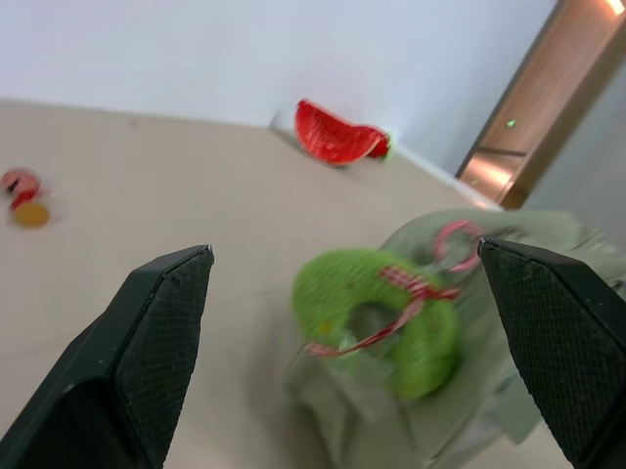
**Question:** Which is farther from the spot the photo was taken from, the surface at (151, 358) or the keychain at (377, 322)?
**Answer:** the keychain at (377, 322)

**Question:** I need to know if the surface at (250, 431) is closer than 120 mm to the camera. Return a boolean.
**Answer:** false

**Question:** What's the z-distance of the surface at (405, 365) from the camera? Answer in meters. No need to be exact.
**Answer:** 0.16 m

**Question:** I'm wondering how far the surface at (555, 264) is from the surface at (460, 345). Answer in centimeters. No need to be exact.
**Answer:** 10 cm

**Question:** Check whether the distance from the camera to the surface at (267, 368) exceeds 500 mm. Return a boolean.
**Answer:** false

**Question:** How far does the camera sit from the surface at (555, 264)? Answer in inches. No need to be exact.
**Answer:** 3 in

